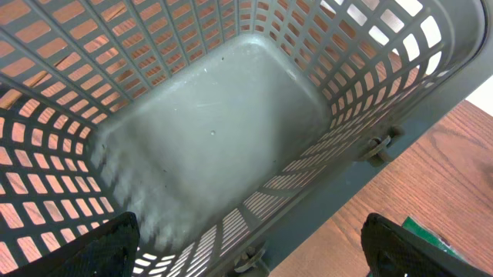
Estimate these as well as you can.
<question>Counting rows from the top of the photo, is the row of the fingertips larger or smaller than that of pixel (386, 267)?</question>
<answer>smaller</answer>
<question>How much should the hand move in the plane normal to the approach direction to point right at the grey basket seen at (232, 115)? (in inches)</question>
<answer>1.0 in left, 2.9 in down</answer>
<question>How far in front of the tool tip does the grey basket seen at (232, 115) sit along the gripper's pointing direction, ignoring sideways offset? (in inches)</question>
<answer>12.3 in</answer>
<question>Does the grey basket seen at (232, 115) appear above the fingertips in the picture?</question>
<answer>yes</answer>
